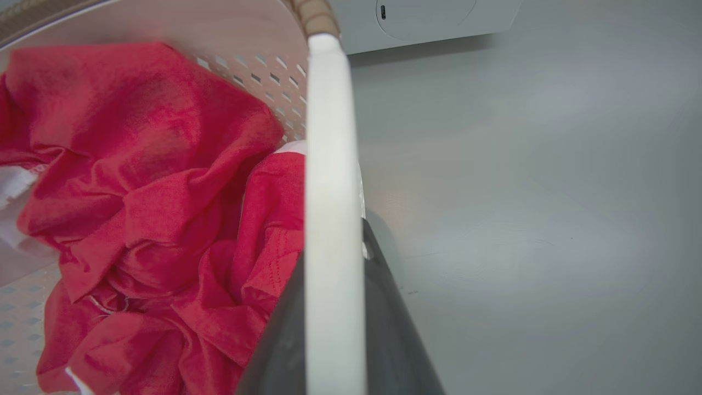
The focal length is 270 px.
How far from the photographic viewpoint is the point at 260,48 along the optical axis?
0.490 feet

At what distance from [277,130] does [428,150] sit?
0.205 metres

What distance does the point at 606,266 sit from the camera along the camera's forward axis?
263 mm

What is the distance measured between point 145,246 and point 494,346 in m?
0.316

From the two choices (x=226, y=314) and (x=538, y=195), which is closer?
(x=226, y=314)

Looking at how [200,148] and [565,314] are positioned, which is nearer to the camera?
[200,148]

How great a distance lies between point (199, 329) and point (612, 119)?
1.439 ft

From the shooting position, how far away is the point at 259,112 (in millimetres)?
185

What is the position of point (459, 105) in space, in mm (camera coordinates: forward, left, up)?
(338, -137, 143)

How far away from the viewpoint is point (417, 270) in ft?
1.034

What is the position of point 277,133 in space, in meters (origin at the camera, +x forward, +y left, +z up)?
(0.195, 0.054, 0.062)

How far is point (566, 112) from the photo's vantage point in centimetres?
30.3

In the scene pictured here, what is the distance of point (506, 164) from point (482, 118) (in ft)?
0.215

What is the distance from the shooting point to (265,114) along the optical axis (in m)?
0.187

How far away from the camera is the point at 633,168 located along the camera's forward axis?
27.4 cm

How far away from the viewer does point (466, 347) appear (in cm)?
28.0

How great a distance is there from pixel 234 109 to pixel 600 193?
36.2cm

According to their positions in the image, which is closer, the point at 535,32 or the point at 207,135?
the point at 207,135

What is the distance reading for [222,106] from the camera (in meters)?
0.169

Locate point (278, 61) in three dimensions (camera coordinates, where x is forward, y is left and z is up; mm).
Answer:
(153, 42, 91)

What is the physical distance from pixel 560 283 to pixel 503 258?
0.059m
